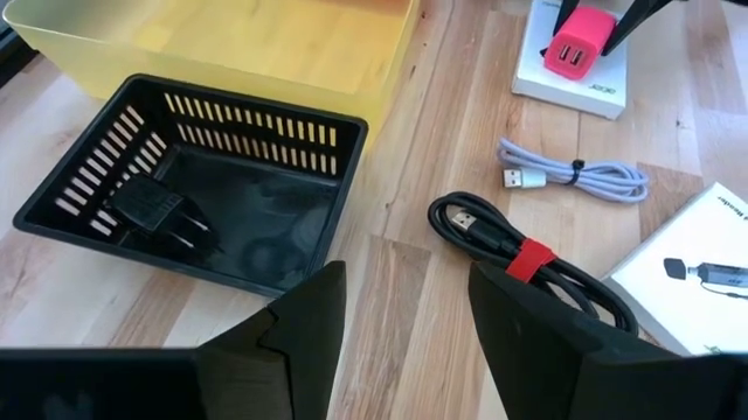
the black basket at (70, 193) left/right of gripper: Left.
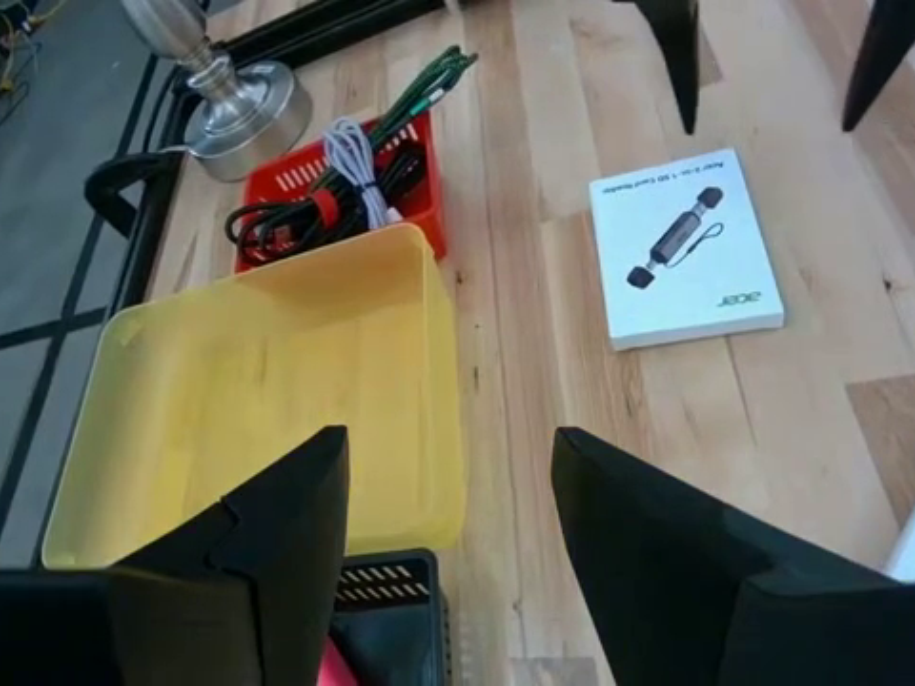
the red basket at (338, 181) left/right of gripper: Left.
